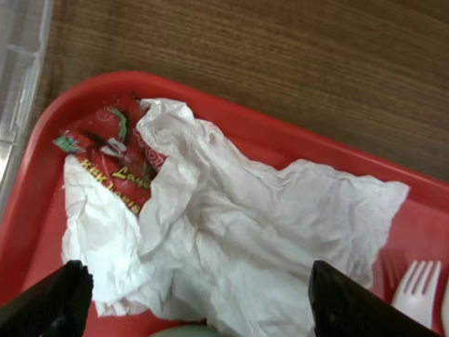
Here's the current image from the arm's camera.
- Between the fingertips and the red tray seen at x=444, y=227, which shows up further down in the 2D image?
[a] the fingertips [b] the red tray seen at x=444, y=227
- [a] the fingertips
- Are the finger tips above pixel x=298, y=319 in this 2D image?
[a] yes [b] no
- [a] yes
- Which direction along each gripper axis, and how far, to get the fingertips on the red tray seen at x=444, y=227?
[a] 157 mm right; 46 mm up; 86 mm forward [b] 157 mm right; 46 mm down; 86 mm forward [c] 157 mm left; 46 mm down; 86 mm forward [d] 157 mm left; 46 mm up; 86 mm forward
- [b] 157 mm right; 46 mm down; 86 mm forward
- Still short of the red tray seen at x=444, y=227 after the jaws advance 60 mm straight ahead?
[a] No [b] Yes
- [b] Yes
